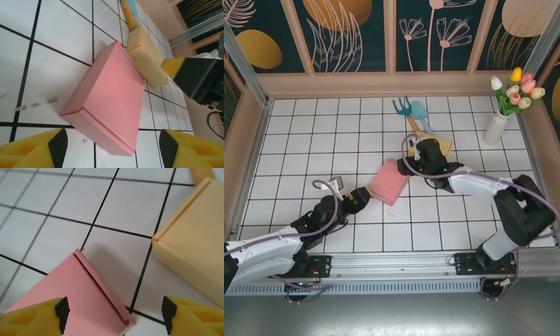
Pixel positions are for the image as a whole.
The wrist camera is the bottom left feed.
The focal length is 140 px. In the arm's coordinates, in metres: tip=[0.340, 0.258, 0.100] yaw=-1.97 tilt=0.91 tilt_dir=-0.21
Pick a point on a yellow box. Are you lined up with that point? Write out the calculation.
Yellow box: at (196, 238)
Where the gripper would land if lowered straight down: (127, 307)
Gap right in the picture ≈ 0.076 m
Gap up in the picture ≈ 0.062 m
Picture right, in the arm's axes = (cos(yaw), sin(yaw)) = (cos(-1.97), sin(-1.97)) = (-0.389, -0.921)
Picture up, in the arm's axes = (-sin(yaw), cos(yaw)) = (0.921, -0.389)
Move = gap right × picture right + gap up × picture up = 0.076 × (-0.389, -0.921) + 0.062 × (0.921, -0.389) = (0.028, -0.094) m
New position = tip + move = (0.340, 0.258) + (0.028, -0.094) = (0.368, 0.164) m
Length of the move = √(0.028² + (-0.094)²) = 0.098 m
Lined up (within 0.02 m)? 0.098 ≥ 0.02, so no
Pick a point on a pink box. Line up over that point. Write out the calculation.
Pink box: at (70, 297)
Where the gripper would land if lowered straight down: (127, 307)
Gap right in the picture ≈ -0.060 m
Gap up in the picture ≈ 0.012 m
Picture right, in the arm's axes = (cos(yaw), sin(yaw)) = (cos(-1.97), sin(-1.97)) = (-0.389, -0.921)
Picture up, in the arm's axes = (-sin(yaw), cos(yaw)) = (0.921, -0.389)
Move = gap right × picture right + gap up × picture up = -0.060 × (-0.389, -0.921) + 0.012 × (0.921, -0.389) = (0.034, 0.051) m
New position = tip + move = (0.340, 0.258) + (0.034, 0.051) = (0.374, 0.309) m
Length of the move = √(0.034² + 0.051²) = 0.061 m
Lined up before the move (within 0.02 m)? 0.061 ≥ 0.02, so no
